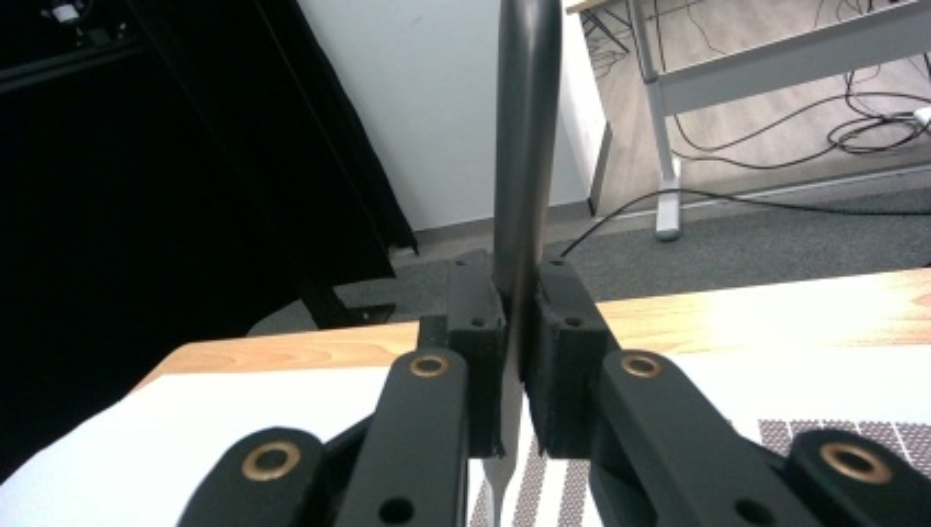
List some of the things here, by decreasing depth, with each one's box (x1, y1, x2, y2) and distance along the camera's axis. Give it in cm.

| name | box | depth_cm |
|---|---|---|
| black curtain | [0, 0, 415, 479] | 145.7 |
| grey metal table frame | [628, 0, 931, 239] | 128.1 |

